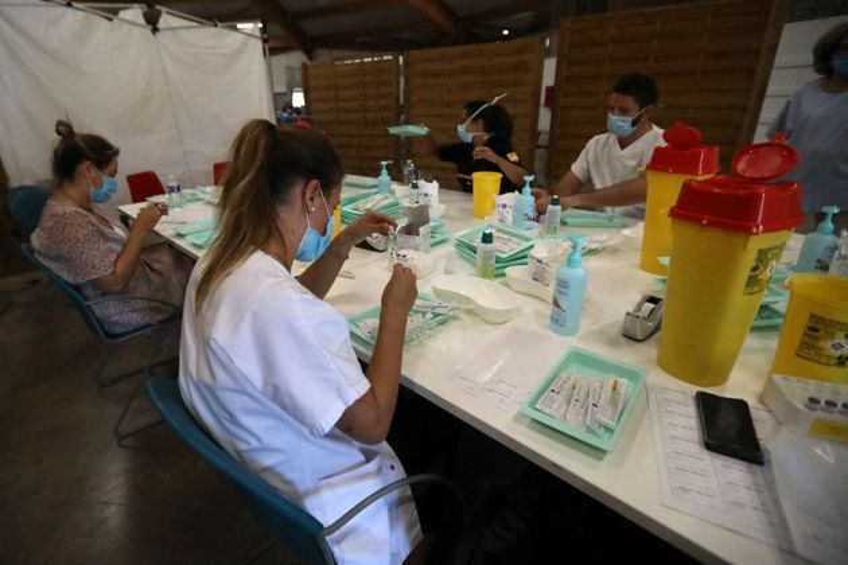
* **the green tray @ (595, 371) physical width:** 19 centimetres.
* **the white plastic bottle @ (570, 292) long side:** 16 centimetres.
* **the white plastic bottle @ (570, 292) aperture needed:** 5 centimetres.
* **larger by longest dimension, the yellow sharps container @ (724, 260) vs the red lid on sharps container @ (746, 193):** The yellow sharps container.
